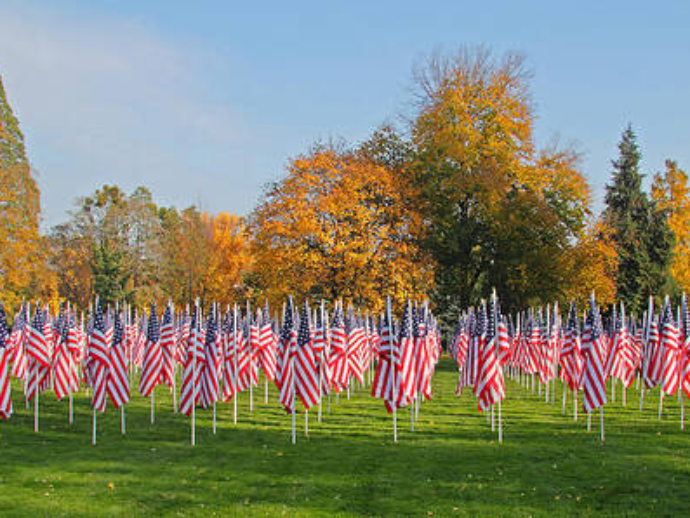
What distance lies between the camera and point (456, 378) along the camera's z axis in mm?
39294

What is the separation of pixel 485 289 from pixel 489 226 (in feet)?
17.9

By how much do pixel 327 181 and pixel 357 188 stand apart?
5.33 feet

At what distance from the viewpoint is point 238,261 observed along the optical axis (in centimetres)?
6802

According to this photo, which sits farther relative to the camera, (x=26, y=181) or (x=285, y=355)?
(x=26, y=181)

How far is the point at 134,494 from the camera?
44.8ft

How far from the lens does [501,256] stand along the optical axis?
4859cm

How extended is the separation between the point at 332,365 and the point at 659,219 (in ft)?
149

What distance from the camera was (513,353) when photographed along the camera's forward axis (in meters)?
33.6

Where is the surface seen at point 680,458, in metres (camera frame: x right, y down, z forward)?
(6.64, 3.94, 15.79)

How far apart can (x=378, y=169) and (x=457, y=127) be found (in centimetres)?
650

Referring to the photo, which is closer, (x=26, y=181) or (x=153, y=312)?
(x=153, y=312)

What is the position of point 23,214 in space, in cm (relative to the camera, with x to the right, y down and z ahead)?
(-2025, -280, 5263)

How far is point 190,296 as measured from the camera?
67.5 m

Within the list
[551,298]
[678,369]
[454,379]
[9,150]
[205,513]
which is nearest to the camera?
[205,513]

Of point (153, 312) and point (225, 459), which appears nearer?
point (225, 459)

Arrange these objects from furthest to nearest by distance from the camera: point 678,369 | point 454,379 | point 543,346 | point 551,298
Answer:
point 551,298
point 454,379
point 543,346
point 678,369

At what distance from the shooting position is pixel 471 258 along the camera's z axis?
4924 centimetres

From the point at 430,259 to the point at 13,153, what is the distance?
32337 mm

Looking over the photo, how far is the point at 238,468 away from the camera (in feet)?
52.1

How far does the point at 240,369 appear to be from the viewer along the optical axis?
1034 inches

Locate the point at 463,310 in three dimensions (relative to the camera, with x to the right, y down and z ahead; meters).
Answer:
(6.97, 3.02, 47.63)

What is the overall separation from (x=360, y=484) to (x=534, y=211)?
35205mm
